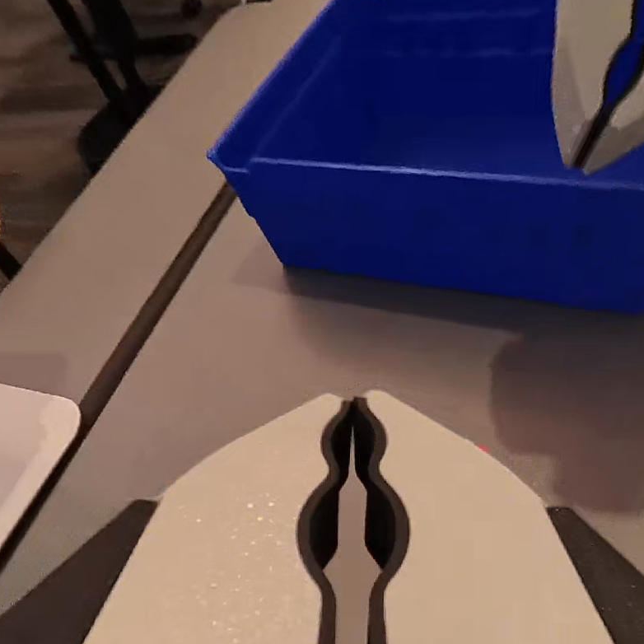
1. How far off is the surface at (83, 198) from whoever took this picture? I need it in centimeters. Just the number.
67.6
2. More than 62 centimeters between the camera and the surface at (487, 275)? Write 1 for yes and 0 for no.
0
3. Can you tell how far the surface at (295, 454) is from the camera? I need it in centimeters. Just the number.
10.5
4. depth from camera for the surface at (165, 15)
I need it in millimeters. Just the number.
2866
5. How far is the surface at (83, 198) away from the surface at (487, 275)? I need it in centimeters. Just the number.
42.3
